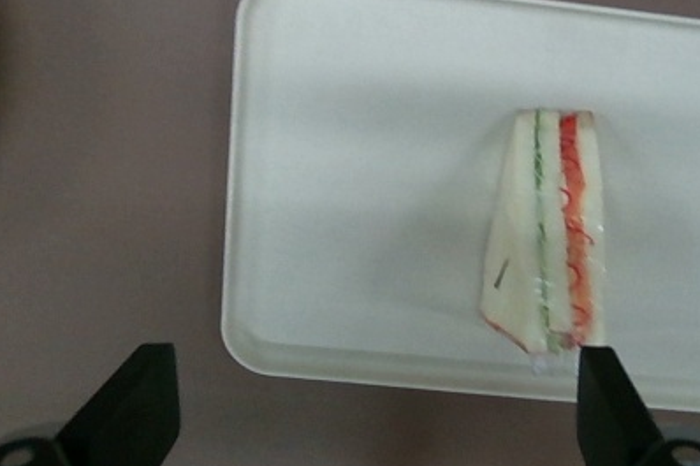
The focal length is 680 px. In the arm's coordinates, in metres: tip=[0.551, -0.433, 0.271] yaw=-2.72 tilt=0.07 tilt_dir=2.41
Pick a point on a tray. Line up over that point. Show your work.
Tray: pixel (377, 145)
Spot straight below the gripper: (400, 124)
Offset right in the picture ≈ -0.015 m
Offset up in the picture ≈ -0.013 m
Picture right, in the arm's axes = (cos(yaw), sin(yaw)) = (cos(-2.72), sin(-2.72)) = (-0.912, -0.409)
Picture up, in the arm's axes = (-sin(yaw), cos(yaw)) = (0.409, -0.912)
Move = offset right * picture right + offset up * picture up = -0.015 * (-0.912, -0.409) + (-0.013) * (0.409, -0.912) = (0.008, 0.018) m
Target = tip + move = (0.551, -0.433) + (0.008, 0.018) = (0.559, -0.415) m
Length of the move = sqrt(0.008^2 + 0.018^2) = 0.01970 m
Lined up before the move (within 0.02 m)? 0.01970 < 0.02, so yes
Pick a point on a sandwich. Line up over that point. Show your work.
Sandwich: pixel (549, 233)
Spot straight below the gripper: (400, 124)
Offset right in the picture ≈ 0.082 m
Offset up in the picture ≈ -0.050 m
Picture right, in the arm's axes = (cos(yaw), sin(yaw)) = (cos(-2.72), sin(-2.72)) = (-0.912, -0.409)
Picture up, in the arm's axes = (-sin(yaw), cos(yaw)) = (0.409, -0.912)
Move = offset right * picture right + offset up * picture up = 0.082 * (-0.912, -0.409) + (-0.050) * (0.409, -0.912) = (-0.095, 0.012) m
Target = tip + move = (0.551, -0.433) + (-0.095, 0.012) = (0.456, -0.421) m
Length of the move = sqrt((-0.095)^2 + 0.012^2) = 0.096 m
Lined up before the move (within 0.02 m)? 0.096 >= 0.02, so no
